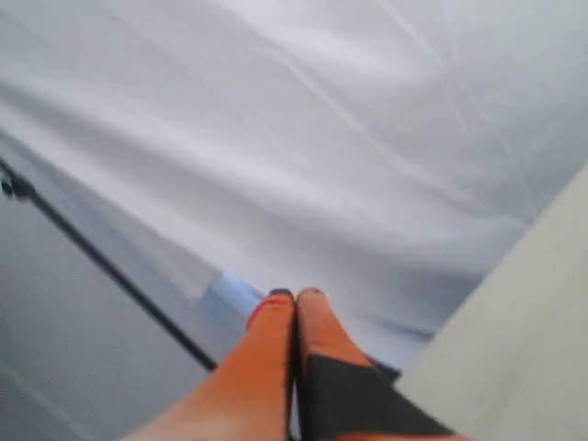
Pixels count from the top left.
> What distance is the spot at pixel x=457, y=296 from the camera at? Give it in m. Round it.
Depth: 0.84 m.
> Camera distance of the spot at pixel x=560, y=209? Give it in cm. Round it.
Maybe 64 cm.
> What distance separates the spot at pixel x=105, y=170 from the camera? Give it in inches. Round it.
The spot at pixel x=105, y=170 sits about 28 in away.
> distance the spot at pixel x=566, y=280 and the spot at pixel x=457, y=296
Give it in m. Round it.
About 0.33 m.
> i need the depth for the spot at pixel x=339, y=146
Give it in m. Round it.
The depth is 0.79 m.
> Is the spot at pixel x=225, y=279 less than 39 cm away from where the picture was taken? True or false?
False.
